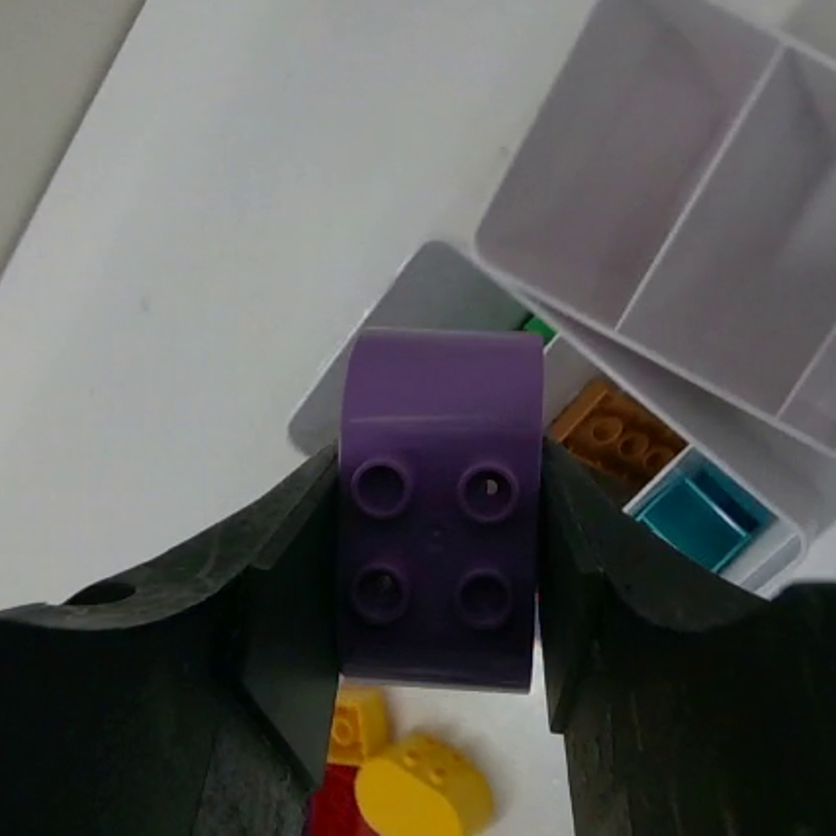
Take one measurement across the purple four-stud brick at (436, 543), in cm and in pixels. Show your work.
Actual size ≈ 5.8 cm
Endpoints: (431, 685), (445, 331)
Size in pixels = √((445 − 431)² + (685 − 331)²) = 354 px
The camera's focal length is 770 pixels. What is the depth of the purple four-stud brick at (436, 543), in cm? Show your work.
Depth = focal length × actual size / size in pixels = 770 × 5.8 / 354 = 12.6 cm
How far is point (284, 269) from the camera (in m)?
0.450
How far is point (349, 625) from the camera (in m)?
0.122
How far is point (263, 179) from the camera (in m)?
0.461
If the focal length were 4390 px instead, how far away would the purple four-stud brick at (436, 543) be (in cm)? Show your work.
Depth = focal length × actual size / size in pixels = 4390 × 5.8 / 354 = 71.9 cm
